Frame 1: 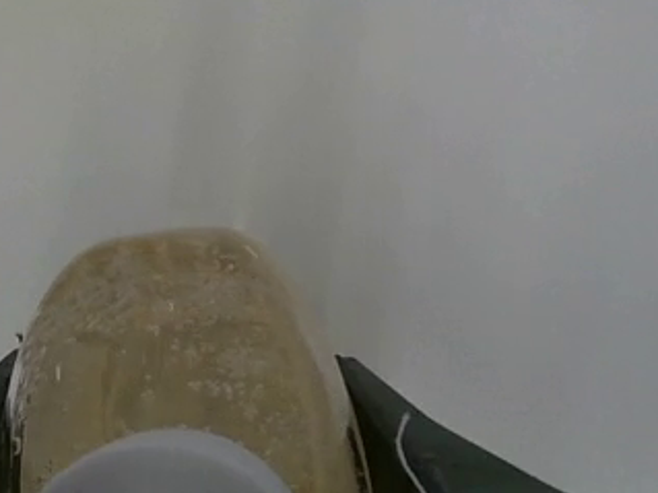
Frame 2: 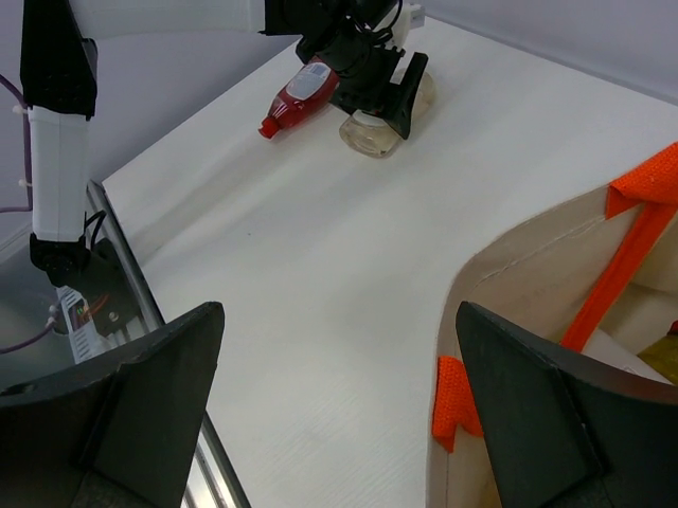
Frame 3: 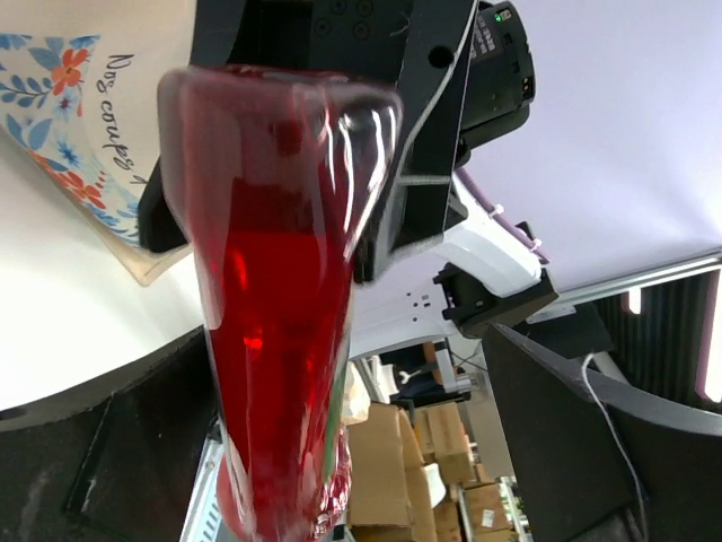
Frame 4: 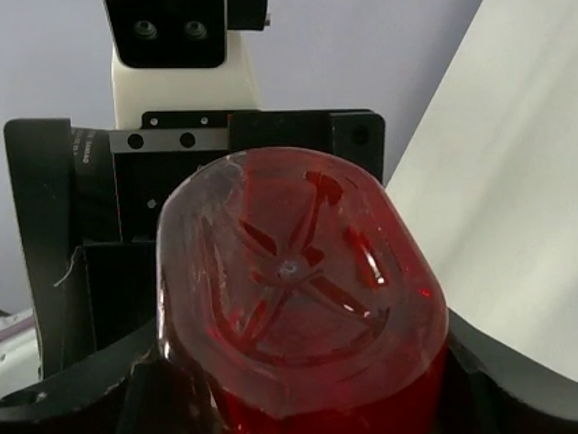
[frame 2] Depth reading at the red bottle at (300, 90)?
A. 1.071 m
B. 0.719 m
B
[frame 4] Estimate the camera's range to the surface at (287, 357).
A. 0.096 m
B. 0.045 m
A
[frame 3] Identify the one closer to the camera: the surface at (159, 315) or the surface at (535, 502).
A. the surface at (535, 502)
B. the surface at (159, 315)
A
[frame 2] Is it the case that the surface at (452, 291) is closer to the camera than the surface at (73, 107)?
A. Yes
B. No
A
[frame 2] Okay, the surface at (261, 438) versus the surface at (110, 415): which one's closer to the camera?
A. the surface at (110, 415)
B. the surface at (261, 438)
A
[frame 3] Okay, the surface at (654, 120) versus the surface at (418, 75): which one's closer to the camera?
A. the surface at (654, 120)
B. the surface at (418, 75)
B
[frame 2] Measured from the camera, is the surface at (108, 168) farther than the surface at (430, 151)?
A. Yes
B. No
A
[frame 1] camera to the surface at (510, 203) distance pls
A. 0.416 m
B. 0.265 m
B
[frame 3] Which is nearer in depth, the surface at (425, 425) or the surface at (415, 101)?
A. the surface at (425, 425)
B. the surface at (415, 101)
B
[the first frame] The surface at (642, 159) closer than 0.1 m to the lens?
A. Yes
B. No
B
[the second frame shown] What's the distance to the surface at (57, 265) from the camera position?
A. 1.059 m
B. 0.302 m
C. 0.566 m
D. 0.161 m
C
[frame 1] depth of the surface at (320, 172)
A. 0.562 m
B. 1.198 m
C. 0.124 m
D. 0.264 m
D
